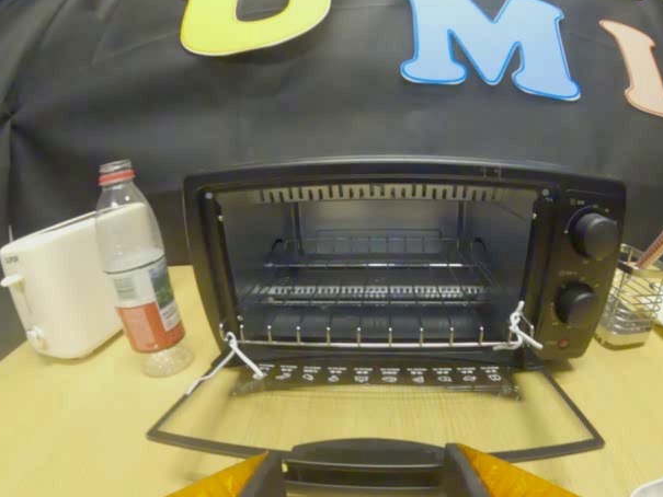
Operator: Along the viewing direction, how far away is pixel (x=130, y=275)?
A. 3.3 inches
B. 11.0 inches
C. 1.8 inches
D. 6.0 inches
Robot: B.
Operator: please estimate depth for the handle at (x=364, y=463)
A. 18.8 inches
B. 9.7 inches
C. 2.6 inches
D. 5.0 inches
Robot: D.
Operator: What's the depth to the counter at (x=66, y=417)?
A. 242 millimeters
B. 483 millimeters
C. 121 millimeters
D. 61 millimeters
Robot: A.
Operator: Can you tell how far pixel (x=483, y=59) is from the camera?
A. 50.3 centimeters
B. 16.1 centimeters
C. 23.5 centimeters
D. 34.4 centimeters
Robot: A.
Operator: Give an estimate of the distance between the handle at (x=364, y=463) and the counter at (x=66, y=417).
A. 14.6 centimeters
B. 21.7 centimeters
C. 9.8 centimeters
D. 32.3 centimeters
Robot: D.
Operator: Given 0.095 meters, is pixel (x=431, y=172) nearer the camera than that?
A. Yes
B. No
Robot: B.
